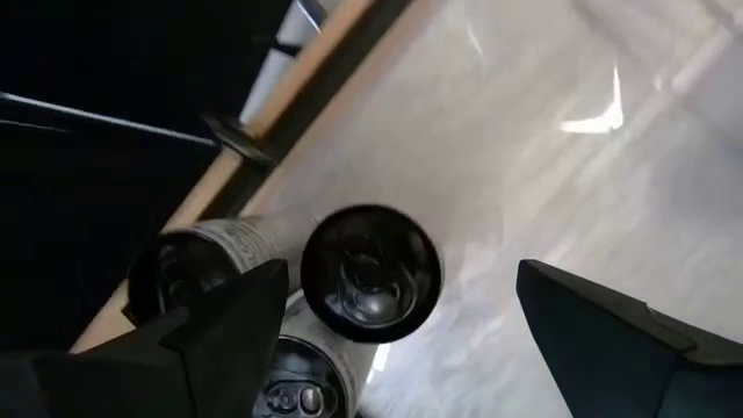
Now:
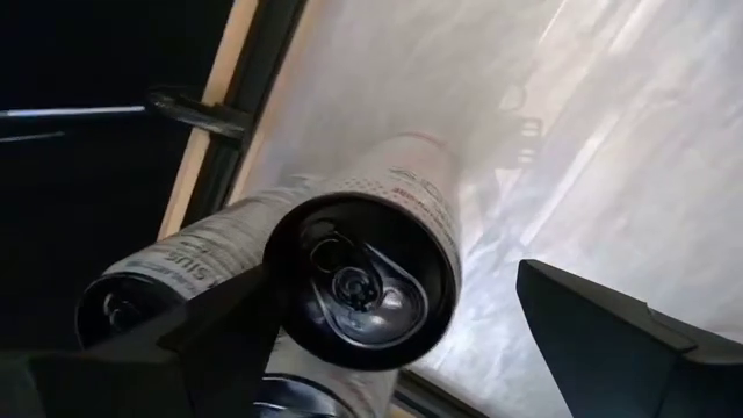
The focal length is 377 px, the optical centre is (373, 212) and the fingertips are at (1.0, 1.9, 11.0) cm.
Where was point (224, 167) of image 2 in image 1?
[244, 187]
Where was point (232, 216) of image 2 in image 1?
[263, 219]
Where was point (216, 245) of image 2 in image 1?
[255, 234]
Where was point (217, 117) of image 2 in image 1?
[255, 145]
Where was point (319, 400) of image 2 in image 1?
[318, 364]
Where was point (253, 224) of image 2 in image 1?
[280, 228]
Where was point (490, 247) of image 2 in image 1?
[454, 305]
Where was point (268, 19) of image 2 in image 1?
[320, 83]
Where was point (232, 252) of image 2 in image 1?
[265, 243]
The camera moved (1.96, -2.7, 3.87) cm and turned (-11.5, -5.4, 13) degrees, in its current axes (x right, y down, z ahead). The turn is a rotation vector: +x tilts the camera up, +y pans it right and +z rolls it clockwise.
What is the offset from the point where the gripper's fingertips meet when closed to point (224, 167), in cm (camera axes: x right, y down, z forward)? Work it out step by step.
Match in image 1: (244, 187)
Lens distortion: small
With the camera's turn undone = (244, 187) rotated by (11.5, 5.4, -13) degrees = (269, 138)
Shift in x = 269 − 224 = 45 px
Pixels from centre = 269 − 373 = -104 px
Depth = (focal length × move right − pixels from centre × move ahead) ÷ shift = (377 × 1.96 − (-104) × 3.87) ÷ 45 = (738.92 − (-402.48)) ÷ 45 = 1141.4 ÷ 45 = 25.4 cm
Right of the camera = (x − centre x) × depth ÷ focal length = (224 − 373) × 25.4 ÷ 377 = -10.0 cm
Down from the camera = (y − centre y) × depth ÷ focal length = (167 − 212) × 25.4 ÷ 377 = -3.0 cm
Offset = (right, down, depth) − fingertips = (-10.0, -3.0, 25.4) − (1.0, 1.9, 11.0) = (-11.0, -4.9, 14.4) cm
Between the fingers? no
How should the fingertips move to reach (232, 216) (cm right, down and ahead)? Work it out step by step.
Match in image 1: (263, 219)
Lens distortion: small
With the camera's turn undone = (263, 219) rotated by (11.5, 5.4, -13) degrees = (295, 164)
Shift in x = 295 − 232 = 63 px
Pixels from centre = 295 − 373 = -78 px
Depth = (focal length × move right − pixels from centre × move ahead) ÷ shift = (377 × 1.96 − (-78) × 3.87) ÷ 63 = (738.92 − (-301.86)) ÷ 63 = 1040.78 ÷ 63 = 16.5 cm
Right of the camera = (x − centre x) × depth ÷ focal length = (232 − 373) × 16.5 ÷ 377 = -6.2 cm
Down from the camera = (y − centre y) × depth ÷ focal length = (216 − 212) × 16.5 ÷ 377 = 0.2 cm
Offset = (right, down, depth) − fingertips = (-6.2, 0.2, 16.5) − (1.0, 1.9, 11.0) = (-7.2, -1.7, 5.5) cm
Between the fingers? no
